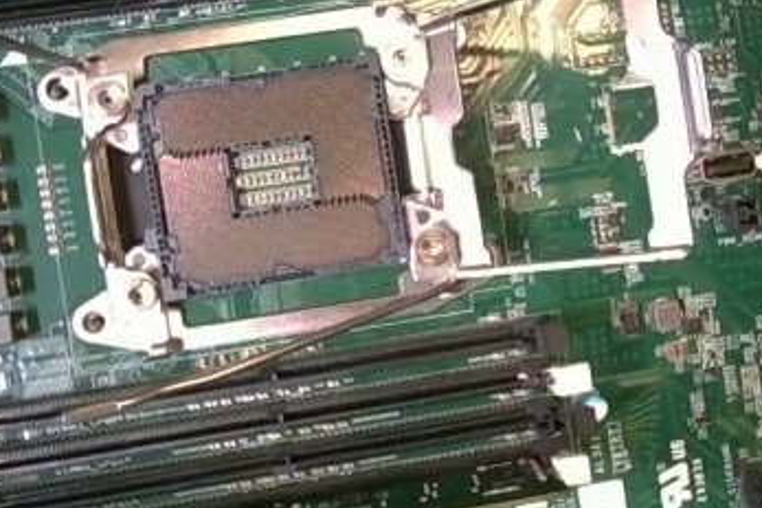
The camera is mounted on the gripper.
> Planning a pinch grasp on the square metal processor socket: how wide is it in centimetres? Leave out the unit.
5.8
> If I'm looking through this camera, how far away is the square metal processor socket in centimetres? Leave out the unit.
21.2
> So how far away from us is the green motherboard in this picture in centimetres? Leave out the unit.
22.3
